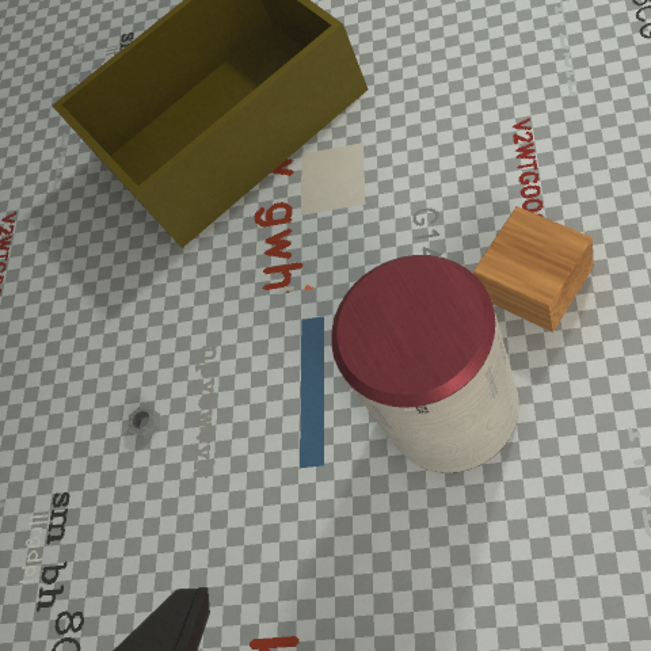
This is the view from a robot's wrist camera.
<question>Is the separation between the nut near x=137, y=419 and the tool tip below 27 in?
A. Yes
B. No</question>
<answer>A. Yes</answer>
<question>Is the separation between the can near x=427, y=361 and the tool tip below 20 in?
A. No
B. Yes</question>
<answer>B. Yes</answer>
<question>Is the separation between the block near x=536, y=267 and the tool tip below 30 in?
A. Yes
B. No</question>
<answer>A. Yes</answer>
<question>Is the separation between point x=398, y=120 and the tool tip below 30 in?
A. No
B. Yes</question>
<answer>B. Yes</answer>
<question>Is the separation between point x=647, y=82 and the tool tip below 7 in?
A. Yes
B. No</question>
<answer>B. No</answer>
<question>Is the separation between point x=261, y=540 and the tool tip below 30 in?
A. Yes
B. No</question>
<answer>A. Yes</answer>
